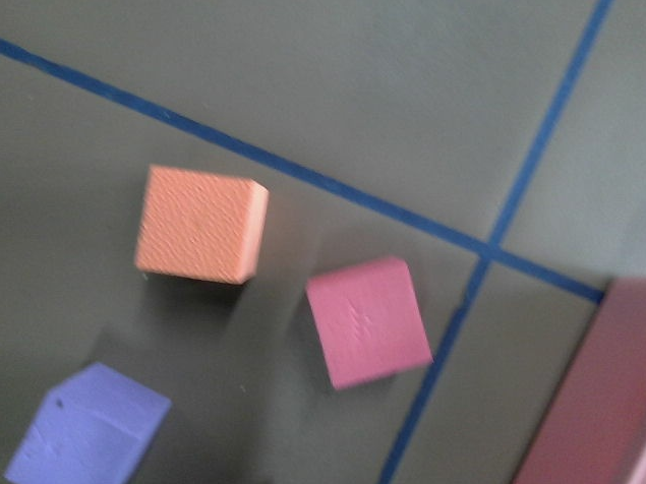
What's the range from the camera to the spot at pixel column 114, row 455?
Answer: Roughly 25.0 centimeters
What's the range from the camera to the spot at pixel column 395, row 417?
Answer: Roughly 31.0 centimeters
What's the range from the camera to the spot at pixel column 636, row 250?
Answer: Roughly 30.6 centimeters
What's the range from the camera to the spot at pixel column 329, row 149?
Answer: Roughly 30.3 centimeters
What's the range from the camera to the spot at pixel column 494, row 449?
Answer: Roughly 31.1 centimeters
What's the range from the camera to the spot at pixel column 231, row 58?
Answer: Roughly 30.1 centimeters
